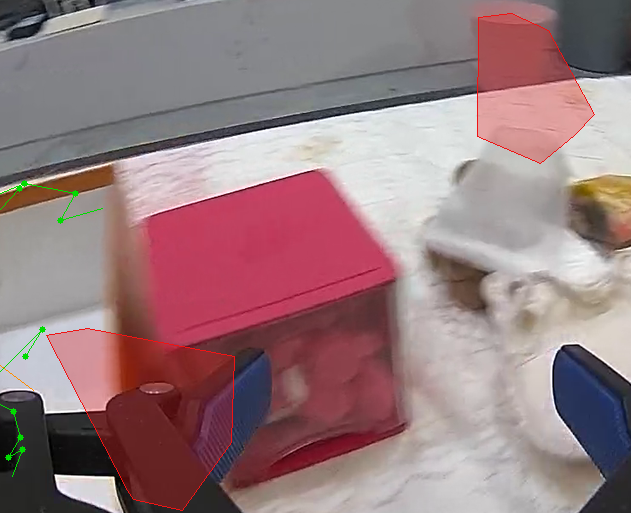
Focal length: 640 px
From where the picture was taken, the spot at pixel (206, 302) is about 28.7 cm away.
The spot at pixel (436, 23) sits 174.9 cm from the camera.
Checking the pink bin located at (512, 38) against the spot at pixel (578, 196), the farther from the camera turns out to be the pink bin located at (512, 38).
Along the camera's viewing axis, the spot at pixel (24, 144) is 175.9 cm out.
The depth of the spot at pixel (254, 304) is 28.3 cm.
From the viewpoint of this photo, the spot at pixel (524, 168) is 44.0 cm away.
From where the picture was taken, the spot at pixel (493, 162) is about 44.8 cm away.
